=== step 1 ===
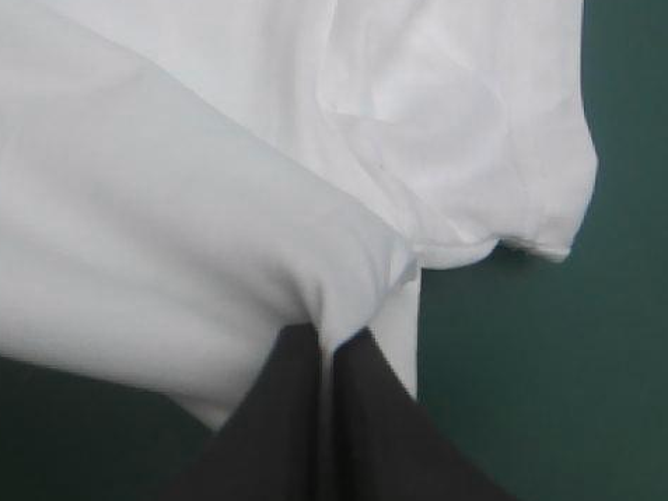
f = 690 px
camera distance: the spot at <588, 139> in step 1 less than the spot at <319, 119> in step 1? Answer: no
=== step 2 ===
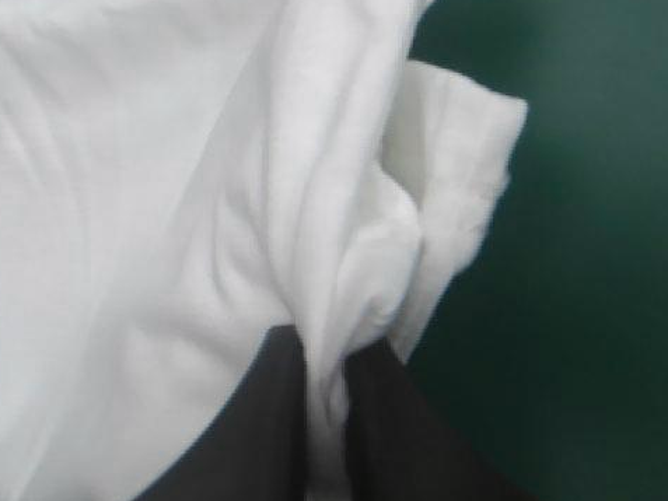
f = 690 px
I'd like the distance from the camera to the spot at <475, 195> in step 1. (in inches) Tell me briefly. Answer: Depth: 7.8 inches.
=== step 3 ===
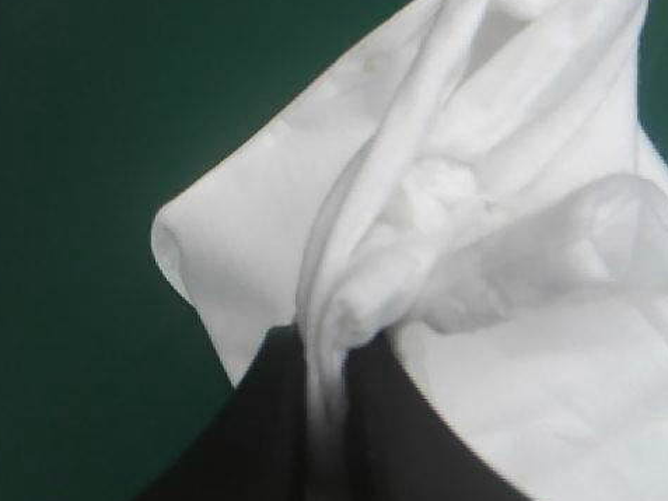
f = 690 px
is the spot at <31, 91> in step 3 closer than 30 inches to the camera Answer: yes
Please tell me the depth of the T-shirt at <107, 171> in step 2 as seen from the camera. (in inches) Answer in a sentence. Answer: Its depth is about 8.2 inches.
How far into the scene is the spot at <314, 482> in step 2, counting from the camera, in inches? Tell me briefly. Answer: 4.5 inches, roughly.
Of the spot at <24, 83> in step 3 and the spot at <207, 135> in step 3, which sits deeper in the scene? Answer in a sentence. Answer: The spot at <24, 83> in step 3 sits farther back.
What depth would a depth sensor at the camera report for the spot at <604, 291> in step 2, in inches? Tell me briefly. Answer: Looks like 6.6 inches.
